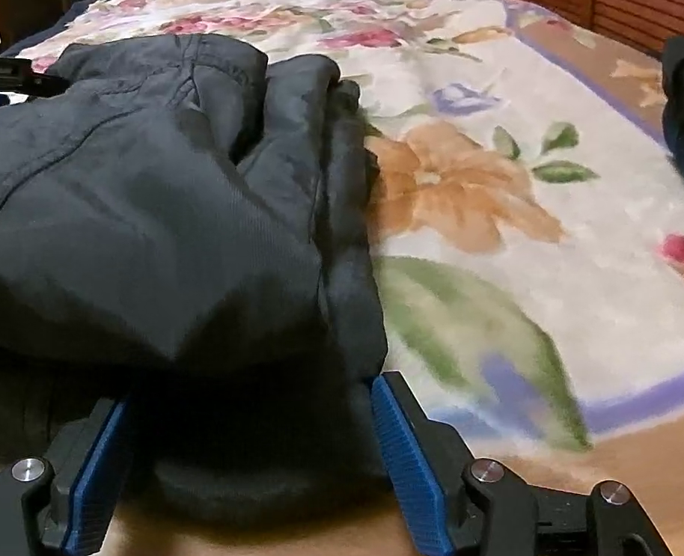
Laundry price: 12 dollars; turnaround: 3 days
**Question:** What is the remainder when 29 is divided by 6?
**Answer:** 5

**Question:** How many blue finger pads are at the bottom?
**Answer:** Two

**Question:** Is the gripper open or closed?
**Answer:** Open

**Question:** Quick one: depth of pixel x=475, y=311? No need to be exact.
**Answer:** 6 in.

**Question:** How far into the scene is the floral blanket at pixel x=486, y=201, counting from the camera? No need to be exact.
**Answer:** 9 in.

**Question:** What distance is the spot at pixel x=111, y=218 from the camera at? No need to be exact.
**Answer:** 4 in.

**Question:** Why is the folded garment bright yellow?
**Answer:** It isn't; it's dark grey.

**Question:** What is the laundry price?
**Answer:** 12 dollars

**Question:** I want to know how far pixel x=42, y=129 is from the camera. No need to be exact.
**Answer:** 4 in.

